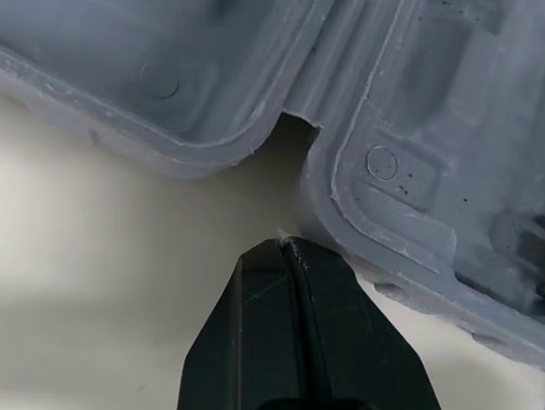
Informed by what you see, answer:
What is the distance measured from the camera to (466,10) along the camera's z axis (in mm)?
133

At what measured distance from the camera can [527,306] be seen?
0.386 feet

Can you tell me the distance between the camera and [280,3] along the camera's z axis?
0.352ft

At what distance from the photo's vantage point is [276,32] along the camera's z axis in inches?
4.01

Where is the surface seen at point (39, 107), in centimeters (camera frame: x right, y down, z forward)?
(-4.2, -1.8, 8.4)

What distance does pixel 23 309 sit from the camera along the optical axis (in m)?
0.10

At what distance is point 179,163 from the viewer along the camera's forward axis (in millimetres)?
83

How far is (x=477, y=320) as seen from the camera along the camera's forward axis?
0.09 m

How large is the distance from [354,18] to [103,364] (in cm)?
9.1

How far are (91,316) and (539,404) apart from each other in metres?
0.12

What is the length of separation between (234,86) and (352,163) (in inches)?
1.24

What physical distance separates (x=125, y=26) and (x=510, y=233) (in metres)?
0.10

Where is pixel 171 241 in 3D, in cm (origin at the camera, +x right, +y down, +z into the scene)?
(-2.4, 0.9, 11.3)

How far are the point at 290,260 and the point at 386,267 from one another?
0.02 metres

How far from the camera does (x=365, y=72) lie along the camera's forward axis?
0.10 meters

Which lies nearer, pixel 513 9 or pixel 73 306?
pixel 73 306

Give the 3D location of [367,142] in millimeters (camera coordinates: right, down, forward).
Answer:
(17, -12, 92)

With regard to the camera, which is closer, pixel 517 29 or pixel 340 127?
pixel 340 127

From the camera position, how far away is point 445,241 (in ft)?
0.33

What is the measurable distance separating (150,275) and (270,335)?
0.06 meters

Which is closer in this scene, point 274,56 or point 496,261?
point 274,56
